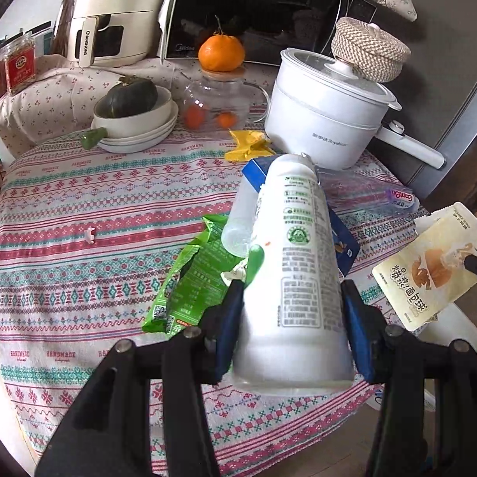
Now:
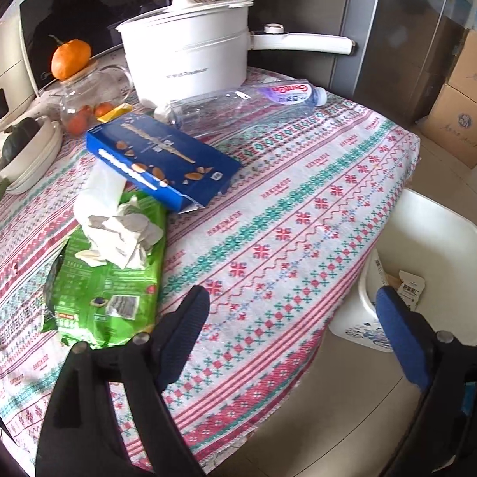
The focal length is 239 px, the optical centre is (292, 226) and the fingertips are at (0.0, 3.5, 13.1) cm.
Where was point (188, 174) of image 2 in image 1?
[335, 246]
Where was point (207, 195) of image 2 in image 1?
[347, 268]
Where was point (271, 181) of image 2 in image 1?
[373, 266]
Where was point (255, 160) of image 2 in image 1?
[364, 244]
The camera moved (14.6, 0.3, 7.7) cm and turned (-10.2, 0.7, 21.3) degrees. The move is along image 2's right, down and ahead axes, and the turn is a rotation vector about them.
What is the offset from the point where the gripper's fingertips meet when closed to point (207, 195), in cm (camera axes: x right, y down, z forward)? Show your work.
Match in image 1: (347, 268)
Lens distortion: small
Without the rotation = (347, 268) rotated by (10.2, -0.7, -21.3) degrees = (347, 204)
Disparity in x = 347 - 207 = 140 px
Pixels from centre = 347 - 292 = 55 px
Depth = (focal length · move right - pixels from centre · move ahead) / disparity = (239 · 14.6 - 55 · 7.7) / 140 = (3489.4 - 423.5) / 140 = 3065.9 / 140 = 21.9 cm
Right of the camera ≈ -8.1 cm
Down from the camera ≈ -3.0 cm
From the fingertips = (right, down, depth) - fingertips = (-8.1, -3.0, 21.9) - (0.0, 3.5, 13.1) = (-8.1, -6.5, 8.8) cm
Between the fingers? no
